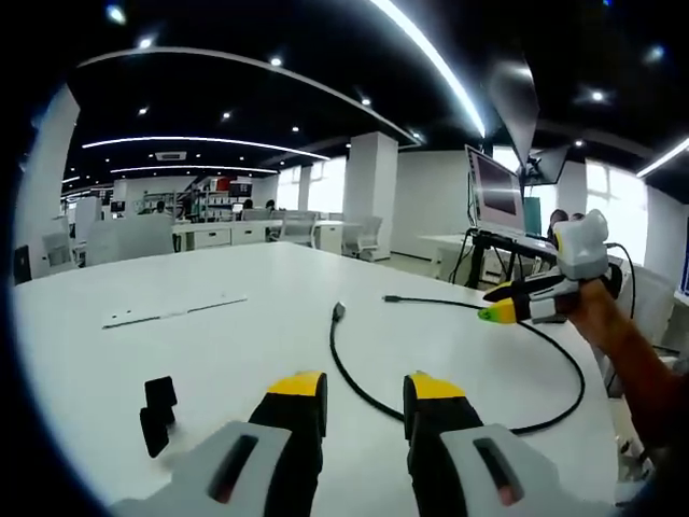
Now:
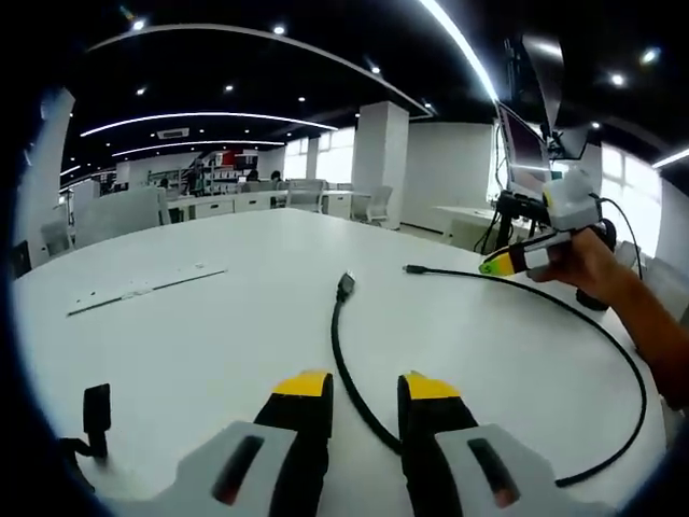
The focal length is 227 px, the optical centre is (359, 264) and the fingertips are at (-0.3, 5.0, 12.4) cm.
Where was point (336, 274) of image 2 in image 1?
[331, 303]
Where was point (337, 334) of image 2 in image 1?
[334, 347]
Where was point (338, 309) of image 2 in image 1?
[334, 328]
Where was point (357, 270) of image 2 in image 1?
[347, 300]
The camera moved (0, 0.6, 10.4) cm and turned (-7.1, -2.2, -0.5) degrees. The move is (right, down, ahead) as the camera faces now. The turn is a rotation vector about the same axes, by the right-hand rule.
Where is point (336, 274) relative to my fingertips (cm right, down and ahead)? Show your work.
Match in image 1: (331, 303)
Lens distortion: small
With the camera's turn undone = (331, 303) rotated by (7.1, 2.2, 0.5) degrees = (340, 274)
Parallax in x = 340 - 336 = 4 px, too small to triangulate
Depth by eye ≈ 30.5 cm
Right of the camera = (x - centre x) × depth / focal length = (336 - 359) × 30.5 / 227 = -3.1 cm
Down from the camera = (y - centre y) × depth / focal length = (274 - 264) × 30.5 / 227 = 1.3 cm
Offset = (right, down, depth) - fingertips = (-3.1, 1.3, 30.5) - (-0.3, 5.0, 12.4) = (-2.8, -3.7, 18.1) cm
Would the fingertips close on that exact spot? no
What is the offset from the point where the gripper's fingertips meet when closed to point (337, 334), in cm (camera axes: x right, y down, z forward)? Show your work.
Match in image 1: (334, 347)
Lens distortion: too large to triangulate
Depth by eye ≈ 17.4 cm
Right of the camera ≈ -1.8 cm
Down from the camera ≈ 5.5 cm
Offset = (right, down, depth) - fingertips = (-1.8, 5.5, 17.4) - (-0.3, 5.0, 12.4) = (-1.5, 0.5, 5.0) cm
Would the fingertips close on that exact spot? no
